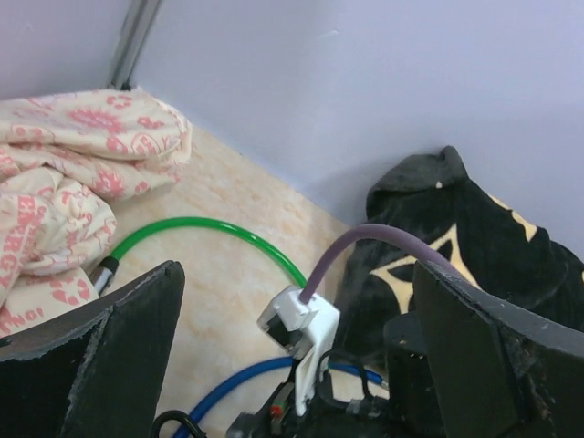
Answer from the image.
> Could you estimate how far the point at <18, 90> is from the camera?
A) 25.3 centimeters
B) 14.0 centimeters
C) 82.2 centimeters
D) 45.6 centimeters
D) 45.6 centimeters
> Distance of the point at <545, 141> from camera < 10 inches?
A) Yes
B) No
B) No
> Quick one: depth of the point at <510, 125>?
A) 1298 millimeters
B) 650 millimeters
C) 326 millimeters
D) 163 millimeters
B) 650 millimeters
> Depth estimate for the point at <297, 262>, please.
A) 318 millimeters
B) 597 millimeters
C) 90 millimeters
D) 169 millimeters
B) 597 millimeters
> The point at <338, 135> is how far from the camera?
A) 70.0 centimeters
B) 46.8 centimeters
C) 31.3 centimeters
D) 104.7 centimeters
A) 70.0 centimeters
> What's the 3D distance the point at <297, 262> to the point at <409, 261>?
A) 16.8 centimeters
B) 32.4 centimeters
A) 16.8 centimeters
